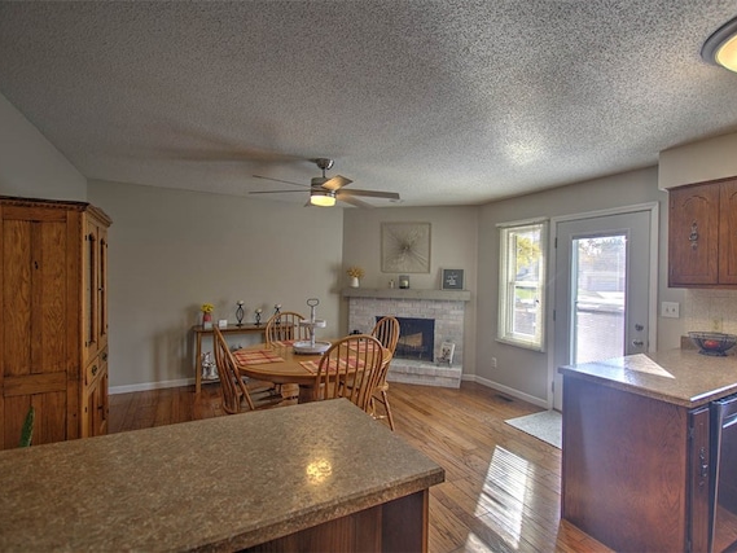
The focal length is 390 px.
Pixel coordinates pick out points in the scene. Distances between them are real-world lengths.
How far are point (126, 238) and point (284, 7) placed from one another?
12.4 feet

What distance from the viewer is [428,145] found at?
283 centimetres

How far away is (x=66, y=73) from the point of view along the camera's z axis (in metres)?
1.99

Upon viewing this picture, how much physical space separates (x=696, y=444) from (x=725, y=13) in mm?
1720

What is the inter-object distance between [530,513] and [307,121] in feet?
8.84

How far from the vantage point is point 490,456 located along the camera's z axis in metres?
2.87

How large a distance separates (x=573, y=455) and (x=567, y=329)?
1.87 m

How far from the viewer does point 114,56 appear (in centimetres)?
181

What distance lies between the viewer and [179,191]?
4600 mm

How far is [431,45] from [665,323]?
279 centimetres

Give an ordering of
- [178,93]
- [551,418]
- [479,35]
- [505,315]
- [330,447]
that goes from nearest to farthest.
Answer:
1. [330,447]
2. [479,35]
3. [178,93]
4. [551,418]
5. [505,315]

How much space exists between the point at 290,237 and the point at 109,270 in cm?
201

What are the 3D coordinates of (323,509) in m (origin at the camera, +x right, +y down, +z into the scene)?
(-0.09, 0.48, 0.80)

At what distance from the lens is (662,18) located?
4.48 ft

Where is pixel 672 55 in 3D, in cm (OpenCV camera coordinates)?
(128, -93, 158)

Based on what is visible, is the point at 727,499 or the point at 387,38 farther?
the point at 727,499

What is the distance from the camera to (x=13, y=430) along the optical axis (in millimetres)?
2041

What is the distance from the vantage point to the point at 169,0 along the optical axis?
1.43 meters

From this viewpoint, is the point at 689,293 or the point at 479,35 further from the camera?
the point at 689,293

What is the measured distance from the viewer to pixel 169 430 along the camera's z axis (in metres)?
1.17

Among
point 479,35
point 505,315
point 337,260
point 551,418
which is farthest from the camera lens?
point 337,260

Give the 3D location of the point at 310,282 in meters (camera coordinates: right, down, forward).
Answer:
(-0.77, 0.09, 5.31)

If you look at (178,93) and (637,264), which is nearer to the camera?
(178,93)
